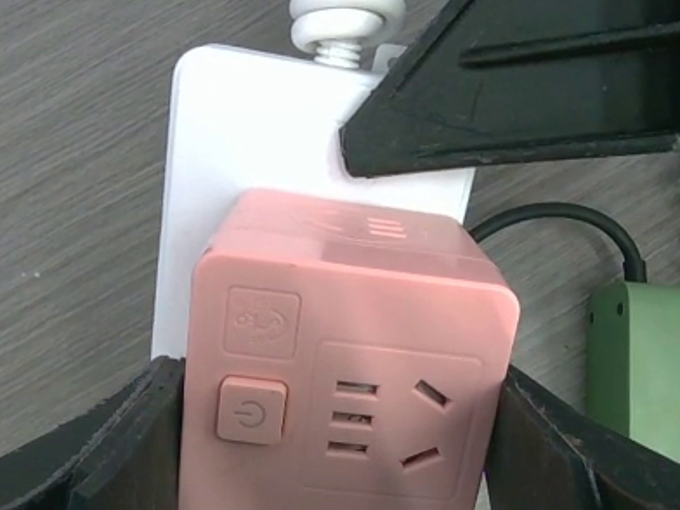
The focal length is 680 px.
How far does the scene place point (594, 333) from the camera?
12.46 inches

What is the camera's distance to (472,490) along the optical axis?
0.126 m

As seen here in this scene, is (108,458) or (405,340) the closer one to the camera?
(108,458)

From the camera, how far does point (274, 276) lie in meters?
0.118

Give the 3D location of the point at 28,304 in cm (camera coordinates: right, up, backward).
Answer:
(-15.1, -2.4, -33.1)

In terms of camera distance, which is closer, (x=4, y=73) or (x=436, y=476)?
(x=436, y=476)

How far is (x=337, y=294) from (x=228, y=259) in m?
0.020

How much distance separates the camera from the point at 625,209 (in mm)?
340

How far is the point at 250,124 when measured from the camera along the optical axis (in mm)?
167

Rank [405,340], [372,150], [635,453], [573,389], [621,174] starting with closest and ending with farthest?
[635,453] < [405,340] < [372,150] < [573,389] < [621,174]

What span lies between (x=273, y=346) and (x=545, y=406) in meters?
0.048

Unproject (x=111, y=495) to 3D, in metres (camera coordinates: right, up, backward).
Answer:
(-0.031, -0.033, -0.092)

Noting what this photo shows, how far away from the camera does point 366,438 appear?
124 mm

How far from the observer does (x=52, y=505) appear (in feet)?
0.248

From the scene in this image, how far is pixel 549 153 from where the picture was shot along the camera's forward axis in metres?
0.149

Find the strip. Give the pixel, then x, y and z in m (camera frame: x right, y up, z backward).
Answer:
(236,118), at (-0.025, 0.033, -0.167)

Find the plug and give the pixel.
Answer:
(351, 344)

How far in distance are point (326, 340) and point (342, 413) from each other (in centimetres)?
1.4

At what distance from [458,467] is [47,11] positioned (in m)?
0.340
